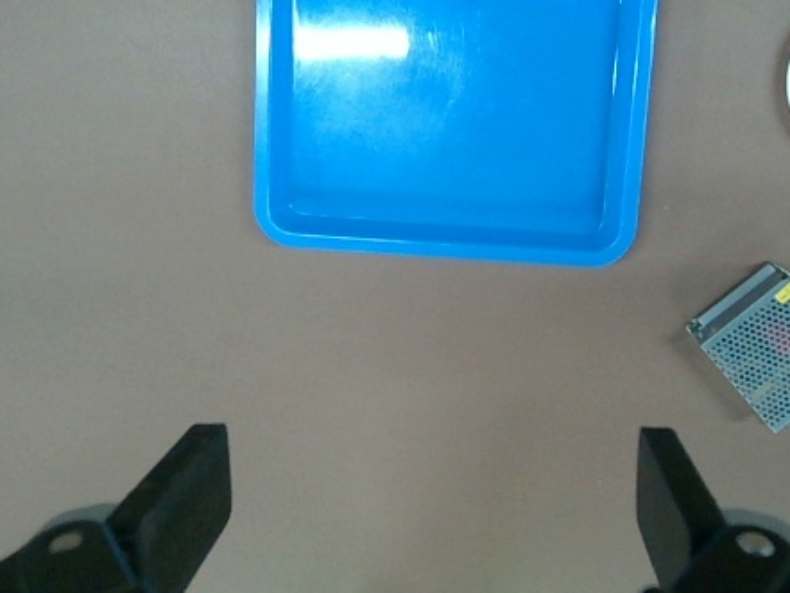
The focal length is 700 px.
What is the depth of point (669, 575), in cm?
11.3
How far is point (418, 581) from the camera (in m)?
0.689
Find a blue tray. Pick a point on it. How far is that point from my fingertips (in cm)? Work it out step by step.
Where the fingertips would meet: at (433, 465), depth ≈ 16.4 cm
Blue tray: at (454, 92), depth ≈ 61.5 cm
Ahead = object depth - fingertip depth = 61.5 - 16.4 = 45.1 cm
Right of the fingertips ≈ -1.0 cm
Down from the fingertips ≈ -16.0 cm
Straight-line distance = √(ahead² + right² + down²) = √(45.1² + (-1.0)² + (-16.0)²) = 47.9 cm
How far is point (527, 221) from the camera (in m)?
0.632
